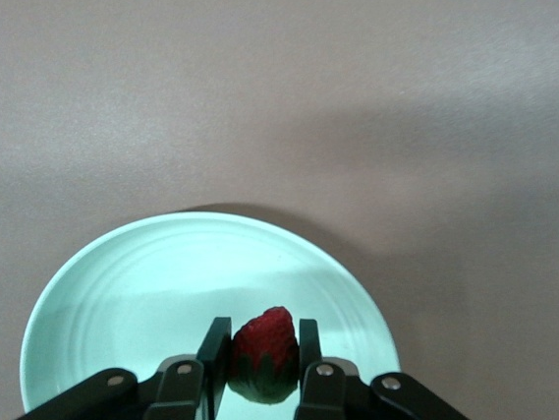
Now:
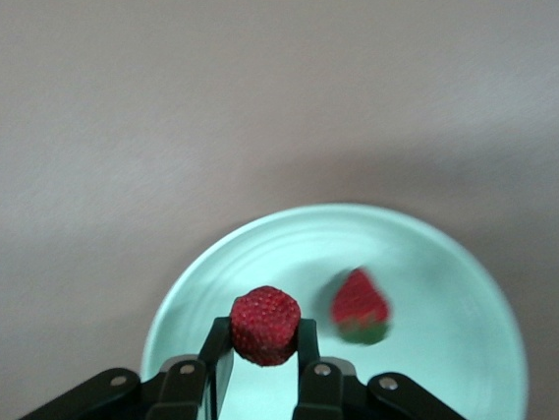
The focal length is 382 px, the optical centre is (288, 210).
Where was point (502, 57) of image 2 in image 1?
[423, 54]
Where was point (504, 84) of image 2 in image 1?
[423, 84]
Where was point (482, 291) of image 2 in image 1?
[371, 308]
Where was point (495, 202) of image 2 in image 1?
[403, 212]
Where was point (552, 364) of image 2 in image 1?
[448, 377]
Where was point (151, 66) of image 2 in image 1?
[36, 40]
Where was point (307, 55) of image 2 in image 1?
[208, 39]
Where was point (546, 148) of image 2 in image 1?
[463, 158]
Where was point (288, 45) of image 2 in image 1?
[186, 26]
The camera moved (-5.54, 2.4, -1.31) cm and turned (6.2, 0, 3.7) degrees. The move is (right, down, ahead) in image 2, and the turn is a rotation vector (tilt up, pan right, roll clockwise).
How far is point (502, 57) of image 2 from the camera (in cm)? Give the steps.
In image 1: (423, 54)
Lens distortion: small
With the camera's turn undone = (423, 54) rotated by (-6.2, 0, -3.7) degrees = (409, 92)
Shift in x = 409 - 502 = -93 px
Pixels from centre = 409 - 288 = 121 px
Depth = (focal length * move right - pixels from centre * move ahead) / shift = (382 * (-5.54) - 121 * (-1.31)) / (-93) = (-2116.28 - (-158.51)) / (-93) = -1957.77 / (-93) = 21.1 cm
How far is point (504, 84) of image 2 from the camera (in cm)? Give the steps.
In image 1: (423, 84)
Lens distortion: small
With the camera's turn undone = (423, 84) rotated by (-6.2, 0, -3.7) degrees = (412, 120)
Shift in x = 412 - 504 = -92 px
Pixels from centre = 412 - 288 = 124 px
Depth = (focal length * move right - pixels from centre * move ahead) / shift = (382 * (-5.54) - 124 * (-1.31)) / (-92) = (-2116.28 - (-162.44)) / (-92) = -1953.84 / (-92) = 21.2 cm
